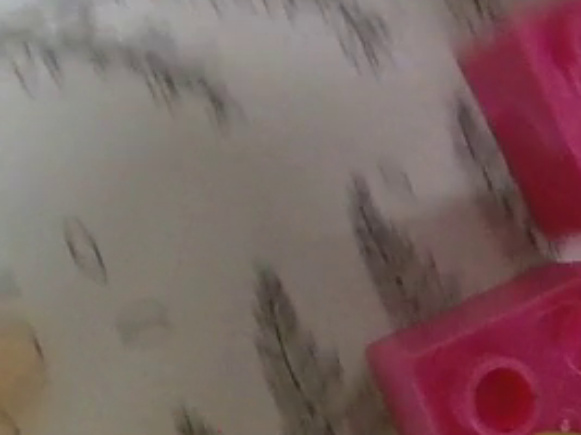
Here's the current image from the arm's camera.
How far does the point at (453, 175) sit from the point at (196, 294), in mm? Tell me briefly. About 40mm.
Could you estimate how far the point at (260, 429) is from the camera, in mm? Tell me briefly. 114mm.
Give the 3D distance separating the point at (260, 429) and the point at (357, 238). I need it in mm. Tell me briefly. That's roughly 29mm.
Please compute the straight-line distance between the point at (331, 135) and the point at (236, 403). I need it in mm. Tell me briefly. Roughly 38mm.
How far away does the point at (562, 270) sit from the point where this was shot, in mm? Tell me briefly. 114mm from the camera.
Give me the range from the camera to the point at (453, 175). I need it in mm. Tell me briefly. Close to 121mm.
